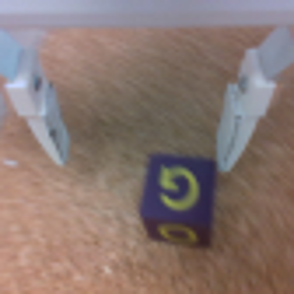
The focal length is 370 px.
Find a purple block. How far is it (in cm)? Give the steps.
Location: (176, 204)
Edges: (146, 197), (212, 202)
Apparent size = √((212 − 146)² + (202 − 197)²) = 66 px
True size ≈ 3.1 cm
Distance = focal length × true size ÷ apparent size = 370 × 3.1 ÷ 66 = 17.4 cm
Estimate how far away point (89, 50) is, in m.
0.29
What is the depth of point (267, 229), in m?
0.20
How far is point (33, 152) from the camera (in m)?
0.24
